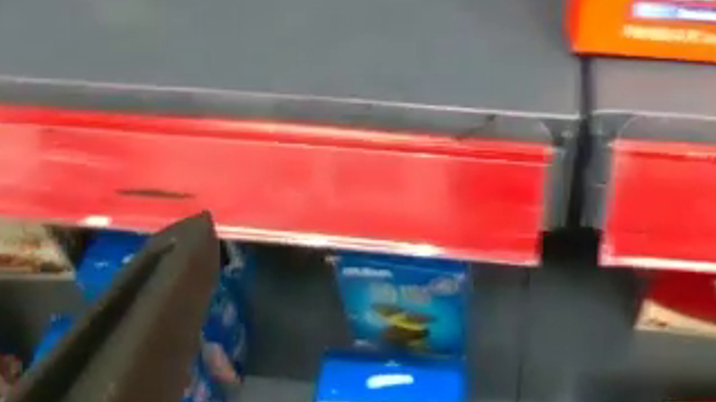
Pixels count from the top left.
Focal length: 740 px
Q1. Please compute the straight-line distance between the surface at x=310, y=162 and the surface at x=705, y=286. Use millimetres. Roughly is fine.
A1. 432 mm

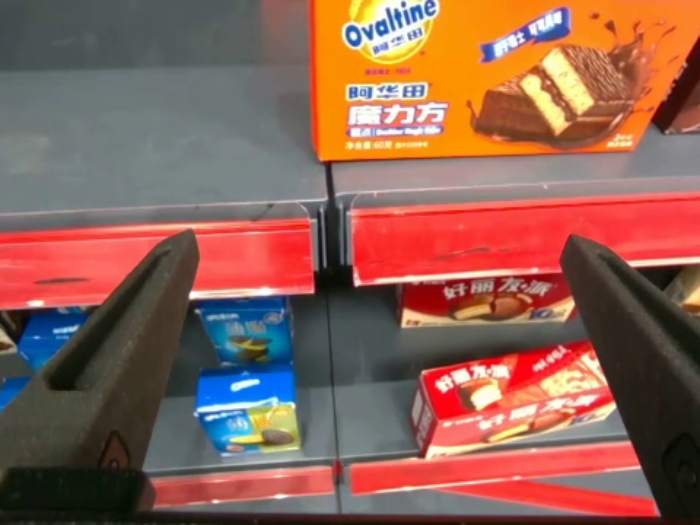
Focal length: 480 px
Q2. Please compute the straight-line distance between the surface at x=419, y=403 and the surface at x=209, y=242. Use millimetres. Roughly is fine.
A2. 372 mm

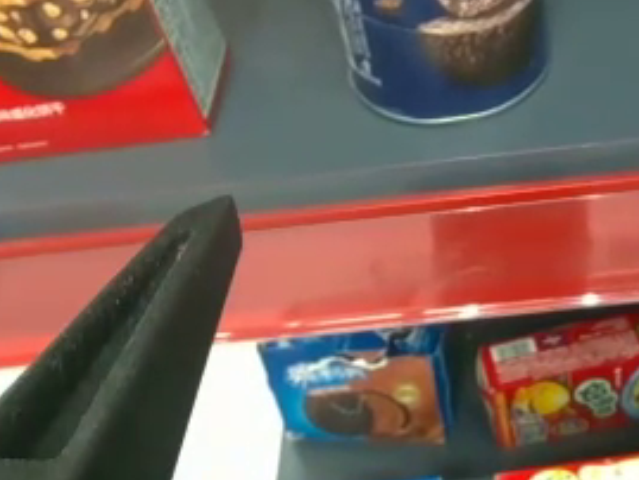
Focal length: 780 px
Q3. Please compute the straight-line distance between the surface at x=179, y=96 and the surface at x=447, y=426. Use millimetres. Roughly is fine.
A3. 387 mm

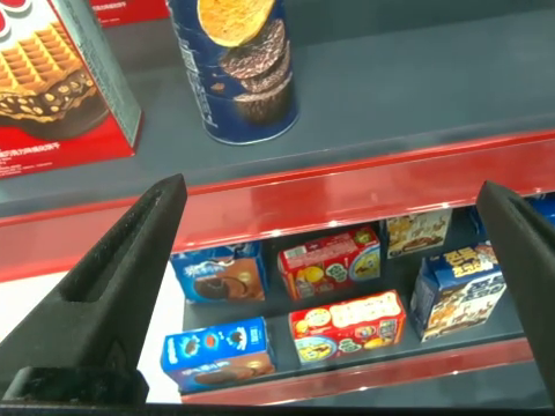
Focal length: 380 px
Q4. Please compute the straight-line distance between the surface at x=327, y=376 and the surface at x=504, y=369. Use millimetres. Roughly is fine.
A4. 265 mm

